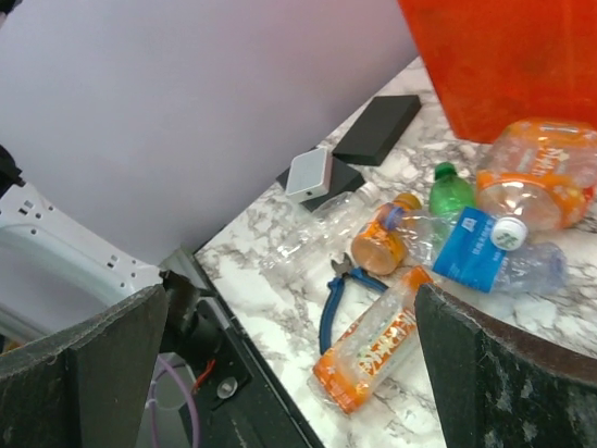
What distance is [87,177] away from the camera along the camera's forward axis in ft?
2.391

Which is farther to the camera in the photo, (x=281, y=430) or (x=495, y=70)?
(x=495, y=70)

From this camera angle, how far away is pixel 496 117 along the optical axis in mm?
576

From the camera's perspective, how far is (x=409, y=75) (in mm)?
868

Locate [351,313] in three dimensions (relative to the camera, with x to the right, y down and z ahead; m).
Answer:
(0.069, 0.116, 0.546)

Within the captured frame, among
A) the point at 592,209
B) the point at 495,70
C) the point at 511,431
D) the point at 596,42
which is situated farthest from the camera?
the point at 495,70

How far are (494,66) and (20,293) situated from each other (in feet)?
2.700

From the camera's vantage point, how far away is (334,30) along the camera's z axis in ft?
2.754

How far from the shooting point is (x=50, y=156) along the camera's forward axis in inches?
27.13

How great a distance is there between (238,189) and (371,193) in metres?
0.329

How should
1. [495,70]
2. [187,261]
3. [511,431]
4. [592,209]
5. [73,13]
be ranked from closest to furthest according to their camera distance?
[511,431] < [592,209] < [495,70] < [73,13] < [187,261]

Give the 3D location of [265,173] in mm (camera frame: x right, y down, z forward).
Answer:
(-67, -104, 886)

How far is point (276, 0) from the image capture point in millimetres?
766

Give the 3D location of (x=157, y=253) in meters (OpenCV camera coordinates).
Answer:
(-0.278, 0.059, 0.841)

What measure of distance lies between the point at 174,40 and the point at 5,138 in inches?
11.87

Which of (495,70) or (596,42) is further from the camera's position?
(495,70)

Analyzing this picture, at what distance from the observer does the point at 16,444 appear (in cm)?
7.3

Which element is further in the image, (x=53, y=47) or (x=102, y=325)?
(x=53, y=47)

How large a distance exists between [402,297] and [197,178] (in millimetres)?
504

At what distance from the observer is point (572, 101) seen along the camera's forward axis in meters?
0.488

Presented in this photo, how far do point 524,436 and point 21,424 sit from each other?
0.291ft

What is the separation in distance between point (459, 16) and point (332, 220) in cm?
32.6

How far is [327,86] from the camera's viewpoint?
87.8 centimetres
